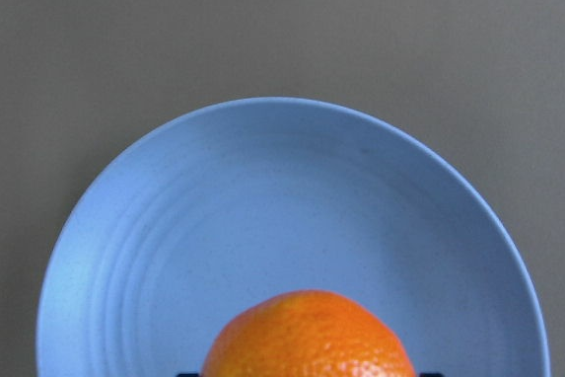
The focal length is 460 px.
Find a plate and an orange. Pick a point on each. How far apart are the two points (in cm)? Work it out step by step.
Plate: pixel (250, 199), depth ≈ 23.1 cm
Orange: pixel (308, 333), depth ≈ 12.5 cm
Offset in the image plane ≈ 3.0 cm
Depth offset = 23.1 − 12.5 = 10.6 cm
Total distance = √(offset in the image plane² + depth offset²) = √(3.0² + 10.6²) = 11.0 cm
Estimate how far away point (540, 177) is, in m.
0.213
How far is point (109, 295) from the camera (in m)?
0.230
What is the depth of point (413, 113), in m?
0.225
